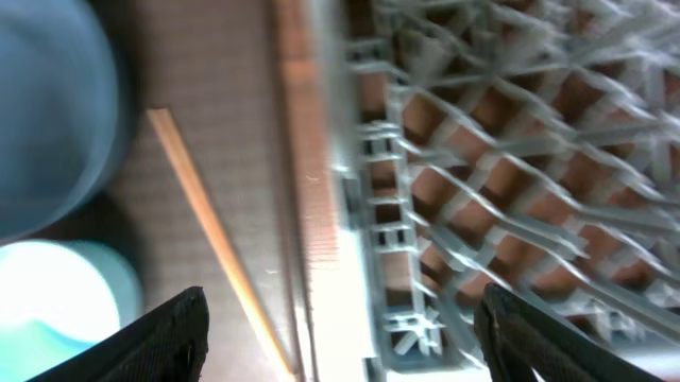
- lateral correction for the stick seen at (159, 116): Left
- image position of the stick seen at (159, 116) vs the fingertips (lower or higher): Higher
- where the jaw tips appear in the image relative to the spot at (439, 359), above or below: Above
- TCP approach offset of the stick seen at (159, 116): 20 cm
